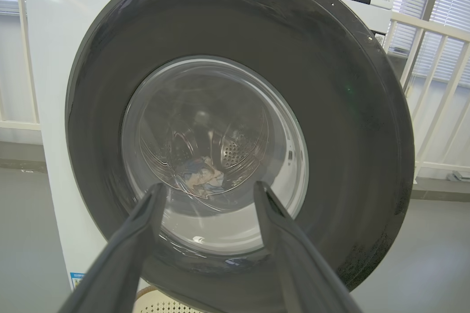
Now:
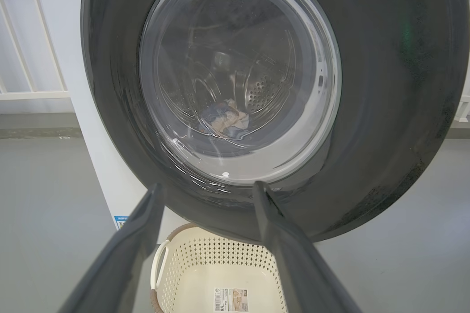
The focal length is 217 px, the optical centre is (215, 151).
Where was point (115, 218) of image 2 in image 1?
[71, 274]
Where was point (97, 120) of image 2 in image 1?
[68, 170]
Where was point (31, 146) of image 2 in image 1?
out of view
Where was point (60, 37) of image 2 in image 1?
[45, 89]
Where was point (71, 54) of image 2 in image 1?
[53, 106]
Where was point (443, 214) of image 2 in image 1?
[402, 275]
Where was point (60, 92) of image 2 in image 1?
[32, 124]
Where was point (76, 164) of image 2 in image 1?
[34, 203]
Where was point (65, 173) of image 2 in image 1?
[20, 213]
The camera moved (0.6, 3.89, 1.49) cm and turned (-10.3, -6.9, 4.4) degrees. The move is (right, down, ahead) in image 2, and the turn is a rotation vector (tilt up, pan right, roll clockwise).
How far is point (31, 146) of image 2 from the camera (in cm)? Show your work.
Match in image 1: out of view, so can't triangulate
Depth by eye ≈ 105.8 cm
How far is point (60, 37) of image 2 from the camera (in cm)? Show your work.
Match in image 1: (45, 89)
Lens distortion: too large to triangulate
Depth by eye ≈ 32.8 cm
